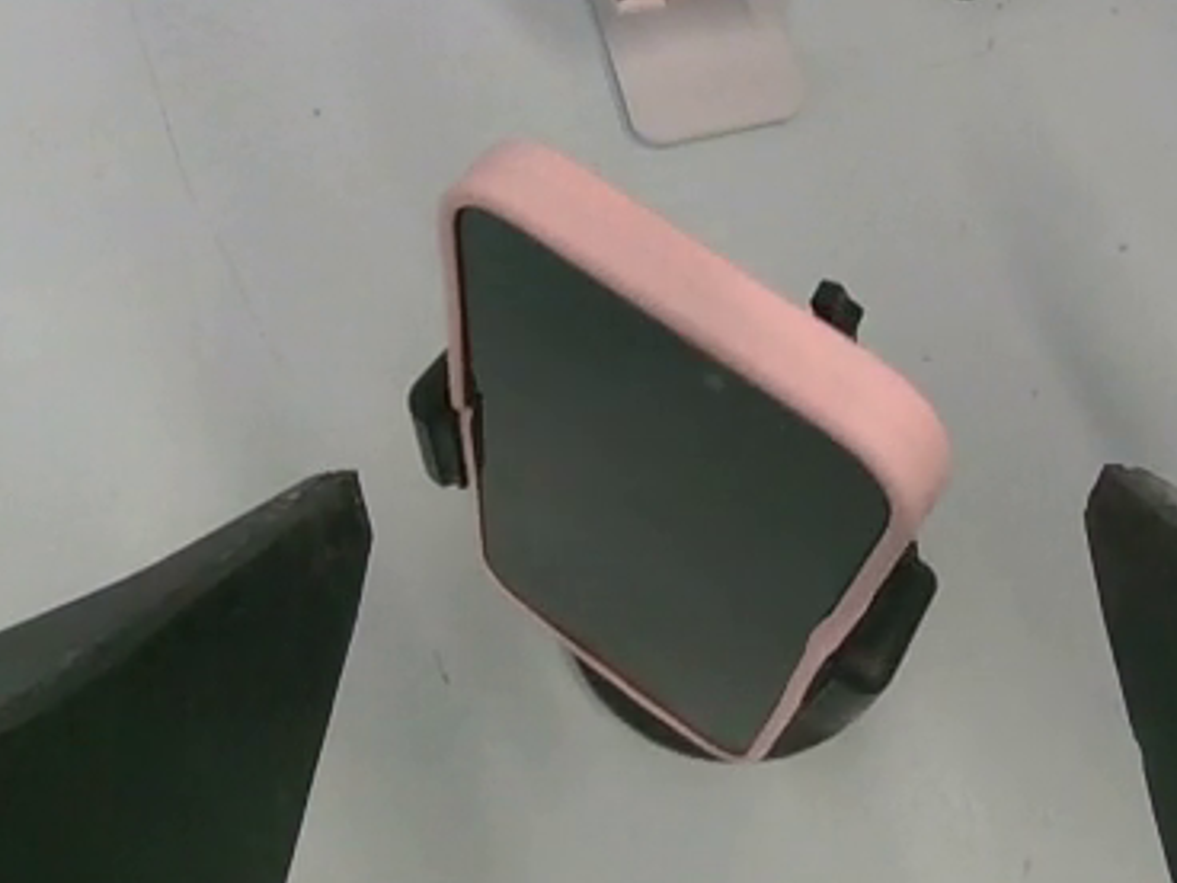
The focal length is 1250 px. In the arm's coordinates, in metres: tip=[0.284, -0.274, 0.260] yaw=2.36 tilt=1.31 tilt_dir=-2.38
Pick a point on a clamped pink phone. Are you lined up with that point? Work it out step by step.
Clamped pink phone: at (666, 487)
Spot straight below the gripper: (694, 576)
Gap right in the image ≈ -0.005 m
Gap up in the image ≈ 0.009 m
Image right, in the arm's axes = (cos(yaw), sin(yaw)) = (cos(2.36), sin(2.36)) = (-0.710, 0.704)
Image up, in the arm's axes = (-sin(yaw), cos(yaw)) = (-0.704, -0.710)
Move = gap right × image right + gap up × image up = -0.005 × (-0.710, 0.704) + 0.009 × (-0.704, -0.710) = (-0.003, -0.010) m
Goal = tip + move = (0.284, -0.274) + (-0.003, -0.010) = (0.281, -0.284) m
Length of the move = √((-0.003)² + (-0.010)²) = 0.010 m
Lined up (within 0.02 m)? 0.010 < 0.02, so yes
